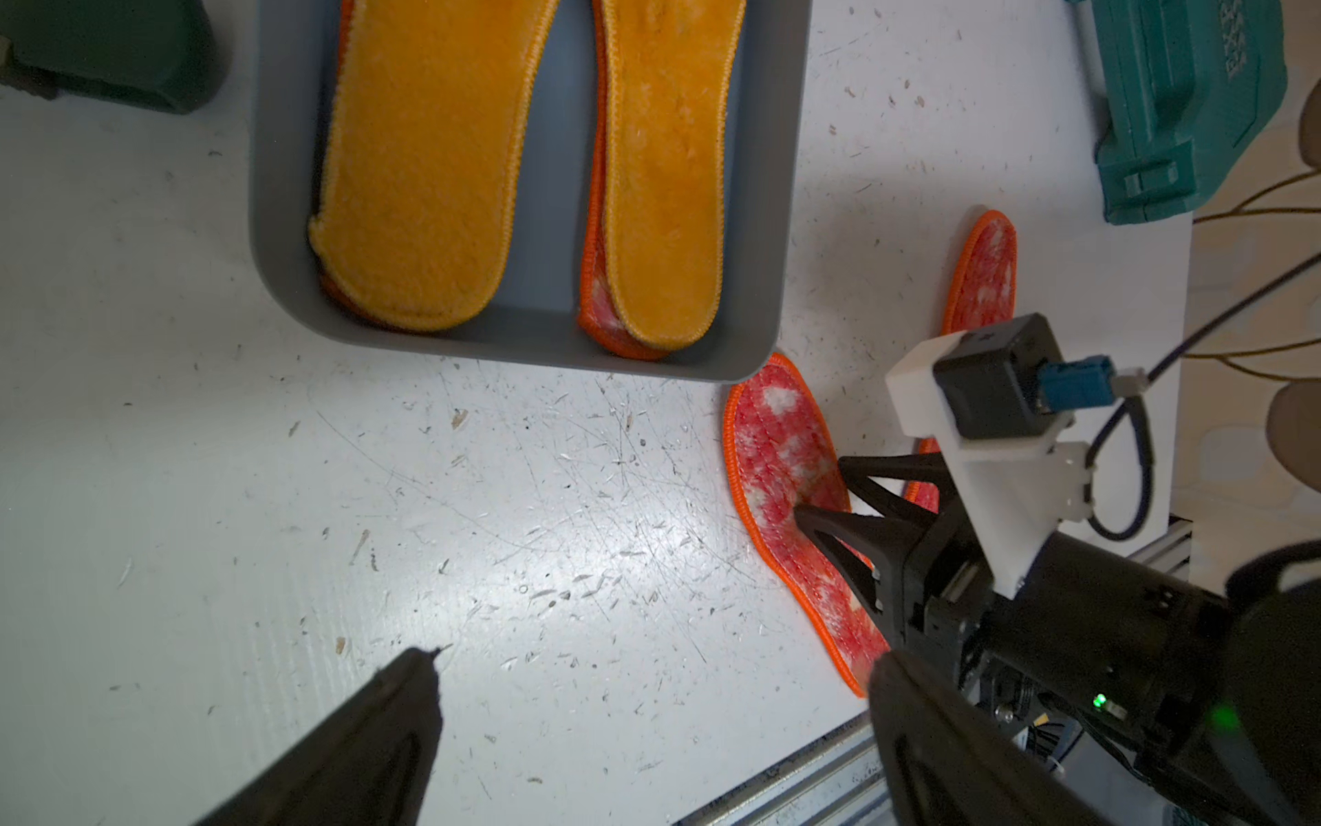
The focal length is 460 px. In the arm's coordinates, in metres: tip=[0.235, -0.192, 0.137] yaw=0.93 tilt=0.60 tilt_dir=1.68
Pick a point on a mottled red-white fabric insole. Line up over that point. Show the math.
Mottled red-white fabric insole: at (781, 466)
Going straight down, the gripper lands at: (531, 511)
Gap right in the image ≈ 0.137 m
Gap up in the image ≈ 0.009 m
Image right, in the arm's axes = (cos(yaw), sin(yaw)) = (cos(0.93), sin(0.93)) = (0.598, 0.802)
Image up, in the arm's axes = (-sin(yaw), cos(yaw)) = (-0.802, 0.598)
Move = gap right × image right + gap up × image up = 0.137 × (0.598, 0.802) + 0.009 × (-0.802, 0.598) = (0.075, 0.115) m
Target = tip + move = (0.235, -0.192) + (0.075, 0.115) = (0.310, -0.077) m
Length of the move = √(0.075² + 0.115²) = 0.137 m
Already lined up (within 0.02 m)? 0.137 ≥ 0.02, so no
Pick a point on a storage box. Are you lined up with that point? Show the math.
Storage box: at (525, 328)
Going straight down, the gripper lands at: (531, 511)
Gap right in the image ≈ -0.001 m
Gap up in the image ≈ 0.077 m
Image right, in the arm's axes = (cos(yaw), sin(yaw)) = (cos(0.93), sin(0.93)) = (0.598, 0.802)
Image up, in the arm's axes = (-sin(yaw), cos(yaw)) = (-0.802, 0.598)
Move = gap right × image right + gap up × image up = -0.001 × (0.598, 0.802) + 0.077 × (-0.802, 0.598) = (-0.062, 0.045) m
Target = tip + move = (0.235, -0.192) + (-0.062, 0.045) = (0.173, -0.147) m
Length of the move = √((-0.062)² + 0.045²) = 0.077 m
Lined up (within 0.02 m)? 0.077 ≥ 0.02, so no
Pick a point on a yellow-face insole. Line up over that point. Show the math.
Yellow-face insole: at (410, 230)
Going straight down, the gripper lands at: (531, 511)
Gap right in the image ≈ -0.044 m
Gap up in the image ≈ 0.106 m
Image right, in the arm's axes = (cos(yaw), sin(yaw)) = (cos(0.93), sin(0.93)) = (0.598, 0.802)
Image up, in the arm's axes = (-sin(yaw), cos(yaw)) = (-0.802, 0.598)
Move = gap right × image right + gap up × image up = -0.044 × (0.598, 0.802) + 0.106 × (-0.802, 0.598) = (-0.111, 0.028) m
Target = tip + move = (0.235, -0.192) + (-0.111, 0.028) = (0.124, -0.164) m
Length of the move = √((-0.111)² + 0.028²) = 0.114 m
Already lined up (within 0.02 m)? 0.114 ≥ 0.02, so no
